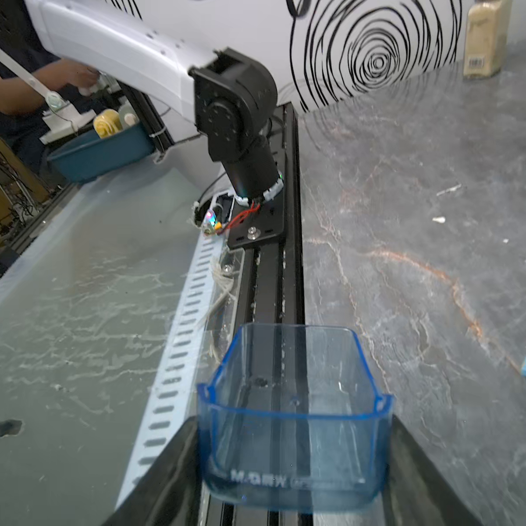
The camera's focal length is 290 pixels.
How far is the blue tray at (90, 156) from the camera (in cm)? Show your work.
True size ~ 22.1 cm
Edges: (56, 169), (145, 132)
Apparent size = sqrt((145 - 56)**2 + (169 - 132)**2) = 96 px
Distance from the camera = focal length * true size / apparent size = 290 * 22.1 / 96 = 66.8 cm
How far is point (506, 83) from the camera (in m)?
0.410
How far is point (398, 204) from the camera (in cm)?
31.3
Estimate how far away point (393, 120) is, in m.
0.438
